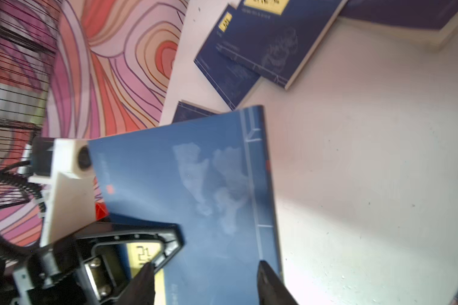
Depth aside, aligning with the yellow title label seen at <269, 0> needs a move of 10.5 centimetres to the right and 16.0 centimetres up.
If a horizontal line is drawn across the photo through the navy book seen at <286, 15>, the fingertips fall below it.
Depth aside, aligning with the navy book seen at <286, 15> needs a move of 12.3 centimetres to the right and 13.4 centimetres up.
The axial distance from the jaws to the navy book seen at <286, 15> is 32.7 centimetres.
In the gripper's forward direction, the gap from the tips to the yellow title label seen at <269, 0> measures 37.1 centimetres.
